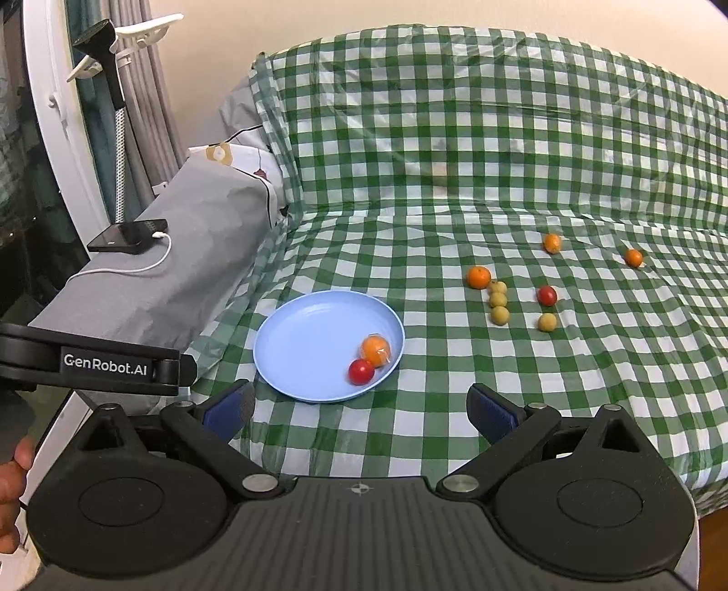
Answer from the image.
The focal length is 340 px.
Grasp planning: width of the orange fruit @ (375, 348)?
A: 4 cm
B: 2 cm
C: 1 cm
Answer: A
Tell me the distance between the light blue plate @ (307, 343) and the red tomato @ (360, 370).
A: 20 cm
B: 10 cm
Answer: B
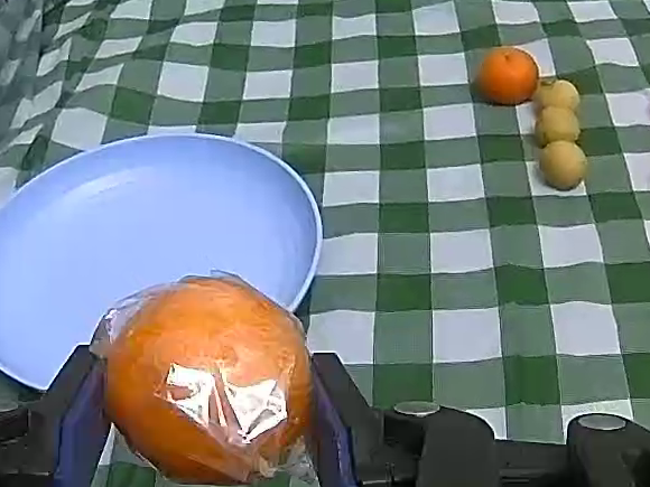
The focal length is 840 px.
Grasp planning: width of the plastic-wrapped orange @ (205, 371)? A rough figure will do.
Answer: 3 cm
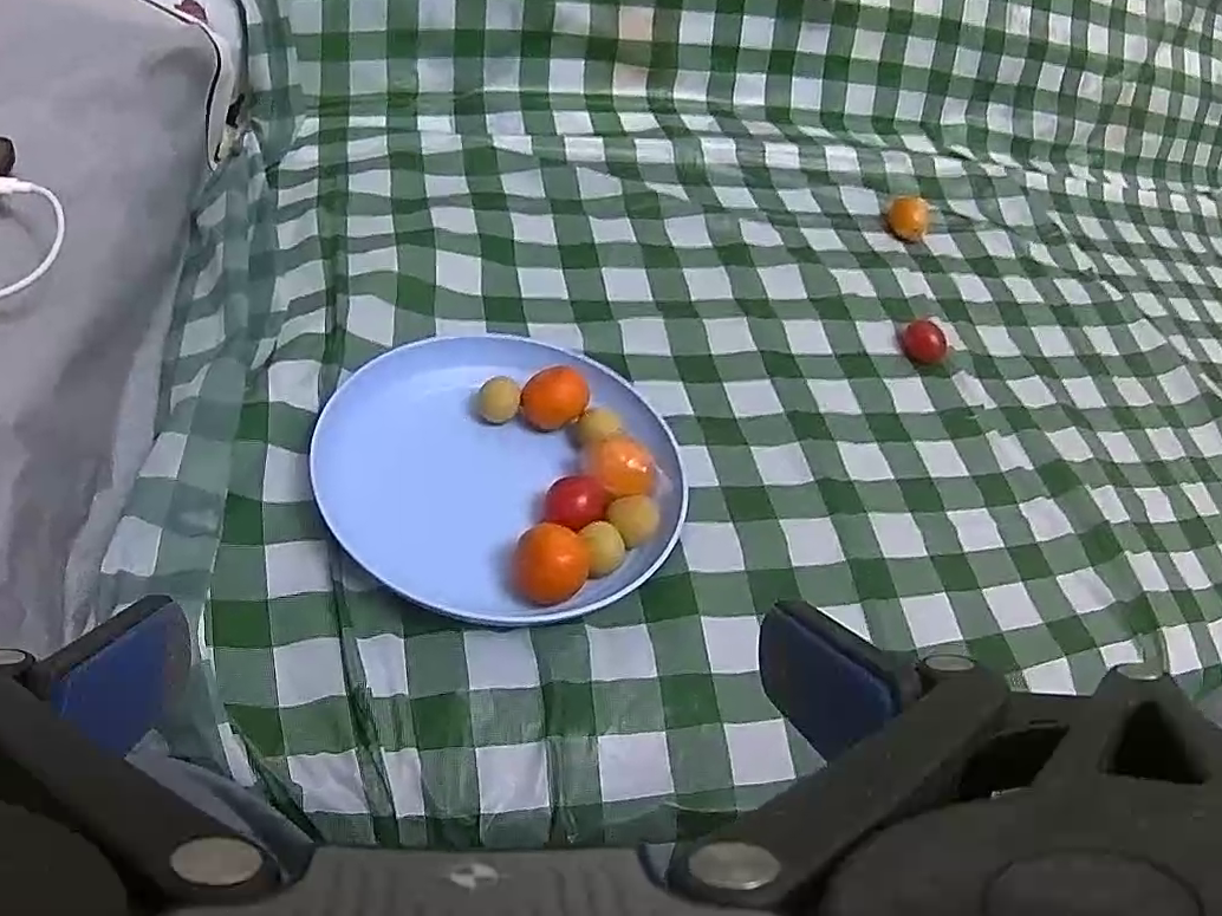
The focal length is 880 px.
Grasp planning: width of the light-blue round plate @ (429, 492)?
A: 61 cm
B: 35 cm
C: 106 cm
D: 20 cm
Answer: D
